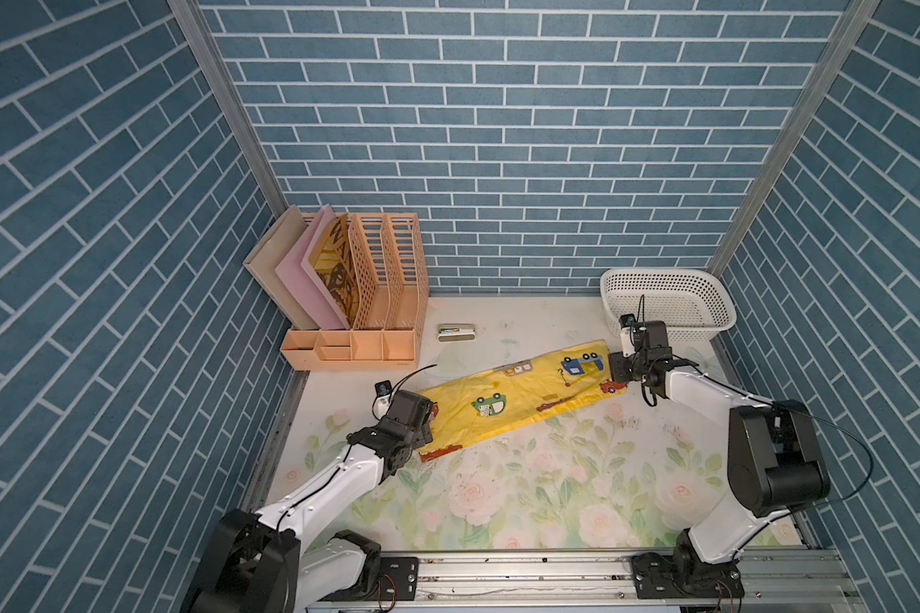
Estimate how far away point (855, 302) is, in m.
0.734
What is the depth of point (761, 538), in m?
0.802
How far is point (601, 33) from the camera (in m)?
0.748
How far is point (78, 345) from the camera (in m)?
0.534
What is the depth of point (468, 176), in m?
0.971
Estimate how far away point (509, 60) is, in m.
0.781
